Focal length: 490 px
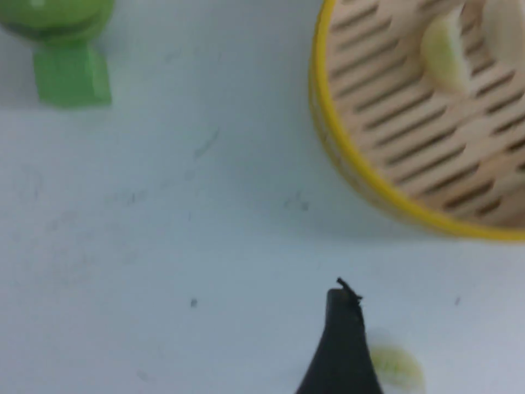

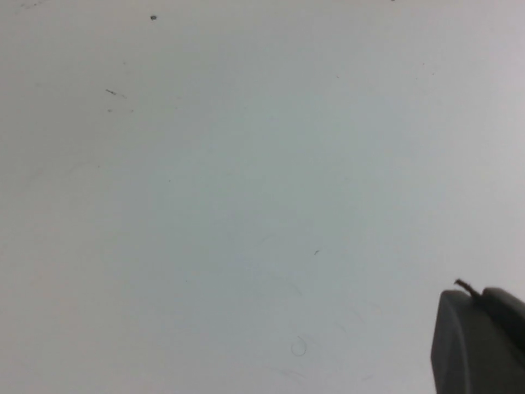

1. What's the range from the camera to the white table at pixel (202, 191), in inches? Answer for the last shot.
13.6 in
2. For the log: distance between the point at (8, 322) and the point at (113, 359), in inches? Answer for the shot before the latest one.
2.8 in
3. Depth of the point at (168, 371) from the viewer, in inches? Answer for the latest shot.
12.7 in
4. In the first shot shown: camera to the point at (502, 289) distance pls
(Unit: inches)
13.1 in
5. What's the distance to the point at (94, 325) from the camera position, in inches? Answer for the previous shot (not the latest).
12.9 in
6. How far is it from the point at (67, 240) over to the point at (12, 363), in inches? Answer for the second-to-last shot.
3.4 in
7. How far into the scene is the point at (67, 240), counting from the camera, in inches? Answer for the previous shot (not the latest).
13.0 in
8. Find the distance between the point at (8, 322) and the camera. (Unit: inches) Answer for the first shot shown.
12.9 in
